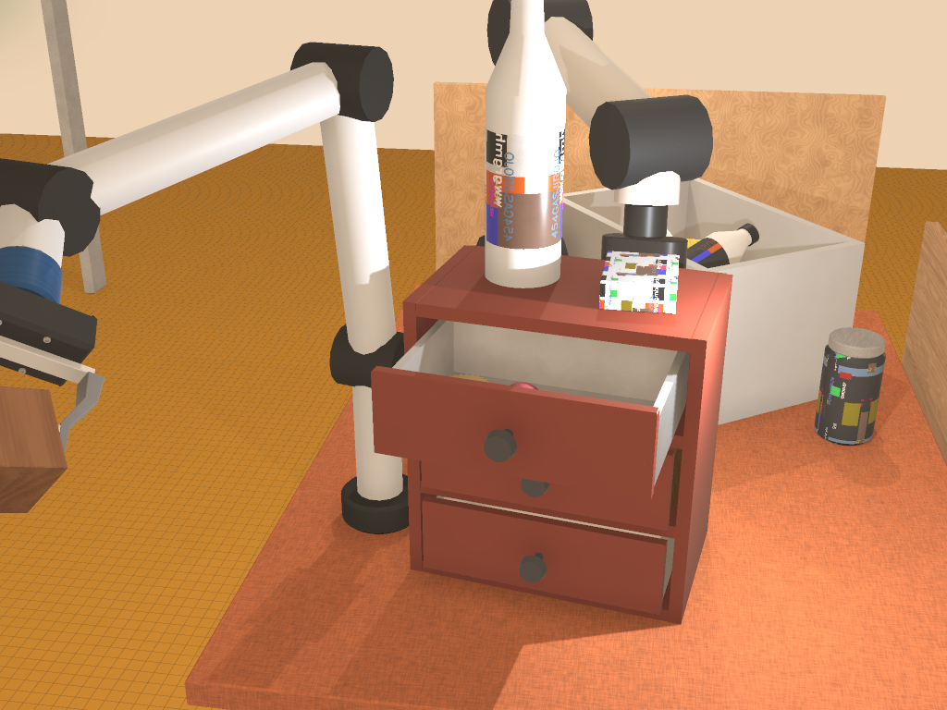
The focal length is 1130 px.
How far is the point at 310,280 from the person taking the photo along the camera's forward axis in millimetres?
4359

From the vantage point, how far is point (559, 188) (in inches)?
42.60

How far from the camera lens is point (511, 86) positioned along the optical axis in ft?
3.38

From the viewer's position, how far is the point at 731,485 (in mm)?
1350

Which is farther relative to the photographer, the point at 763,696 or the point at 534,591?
the point at 534,591

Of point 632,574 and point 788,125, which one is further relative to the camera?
point 788,125

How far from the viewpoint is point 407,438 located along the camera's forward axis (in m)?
0.98

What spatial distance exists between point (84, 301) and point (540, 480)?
3.55 meters

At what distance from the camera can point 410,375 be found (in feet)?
3.13

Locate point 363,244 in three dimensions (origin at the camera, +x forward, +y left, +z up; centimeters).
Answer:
(111.3, 10.8, 10.9)

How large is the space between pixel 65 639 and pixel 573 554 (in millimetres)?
1651

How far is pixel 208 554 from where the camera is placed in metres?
2.67

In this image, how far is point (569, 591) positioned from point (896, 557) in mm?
371

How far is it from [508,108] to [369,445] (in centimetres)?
40.4

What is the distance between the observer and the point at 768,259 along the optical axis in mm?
1432

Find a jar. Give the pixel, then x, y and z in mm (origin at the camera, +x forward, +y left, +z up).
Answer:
(850,385), at (1401, -468, -38)

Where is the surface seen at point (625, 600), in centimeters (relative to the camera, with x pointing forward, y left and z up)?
(110.5, -14.9, -24.1)
